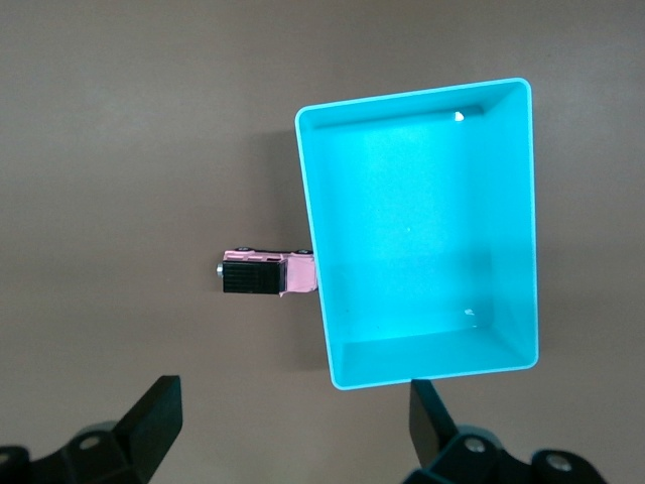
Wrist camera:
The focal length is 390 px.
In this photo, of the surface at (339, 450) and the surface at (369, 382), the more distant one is the surface at (339, 450).
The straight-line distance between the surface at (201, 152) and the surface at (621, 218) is 55.8 centimeters.
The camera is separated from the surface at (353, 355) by 51.6 centimeters.
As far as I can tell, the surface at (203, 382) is 56.0 centimeters from the camera.
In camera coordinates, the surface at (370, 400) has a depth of 56.3 centimeters.
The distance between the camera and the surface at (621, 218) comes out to 51.1 centimeters.
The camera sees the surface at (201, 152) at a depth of 50.1 centimeters.
